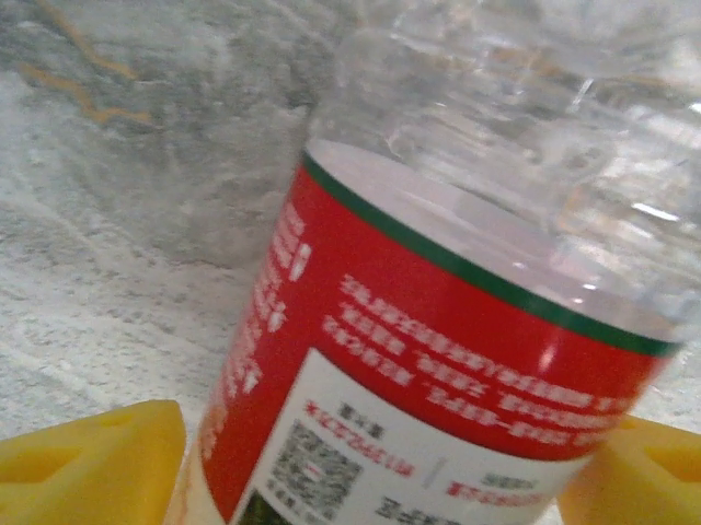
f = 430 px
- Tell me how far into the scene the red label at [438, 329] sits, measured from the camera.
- 0.049 meters.
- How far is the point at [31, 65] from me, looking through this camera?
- 0.091 meters.
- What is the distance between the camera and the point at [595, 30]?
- 0.089 meters.
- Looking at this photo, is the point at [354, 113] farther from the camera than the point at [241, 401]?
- Yes.
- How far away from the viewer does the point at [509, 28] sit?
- 0.089 meters.
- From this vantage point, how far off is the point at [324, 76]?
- 0.092 meters.
